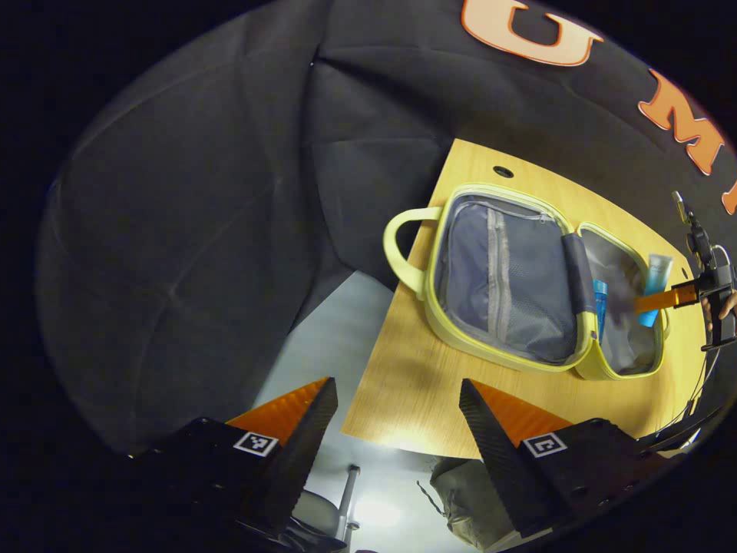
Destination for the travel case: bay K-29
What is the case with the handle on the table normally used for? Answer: It is used for packing and carrying belongings.
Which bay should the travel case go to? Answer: Bay K-29
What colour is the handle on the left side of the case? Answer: The handle is pale yellow.
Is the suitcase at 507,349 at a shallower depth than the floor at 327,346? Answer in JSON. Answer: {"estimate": true}
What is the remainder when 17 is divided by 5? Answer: The remainder is 2.
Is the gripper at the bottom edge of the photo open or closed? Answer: It is open.
